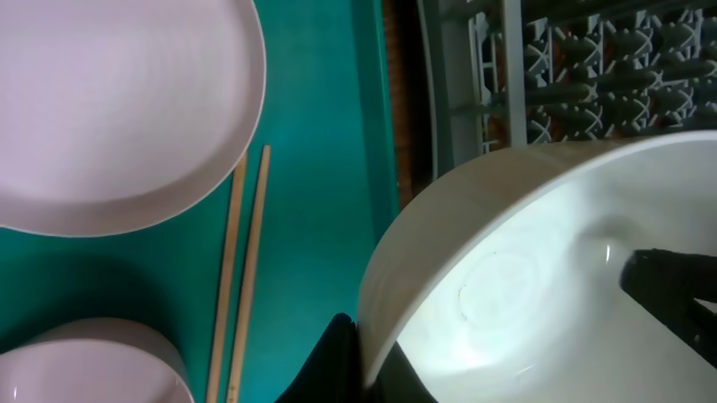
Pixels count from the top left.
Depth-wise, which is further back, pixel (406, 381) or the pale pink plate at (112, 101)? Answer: It's the pale pink plate at (112, 101).
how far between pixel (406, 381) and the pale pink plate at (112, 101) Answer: Around 0.219 m.
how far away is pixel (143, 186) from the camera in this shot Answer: Approximately 0.212 m.
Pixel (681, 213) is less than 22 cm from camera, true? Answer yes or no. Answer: Yes.
